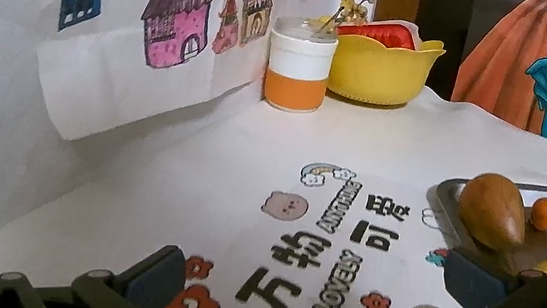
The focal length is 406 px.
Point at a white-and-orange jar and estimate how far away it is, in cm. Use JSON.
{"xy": [298, 70], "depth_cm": 47.8}
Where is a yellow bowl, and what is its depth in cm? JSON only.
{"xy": [385, 73], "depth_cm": 53.0}
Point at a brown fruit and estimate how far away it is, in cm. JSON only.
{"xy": [492, 215], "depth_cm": 28.0}
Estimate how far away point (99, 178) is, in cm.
28.3
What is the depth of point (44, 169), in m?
0.235
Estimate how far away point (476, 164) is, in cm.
45.7
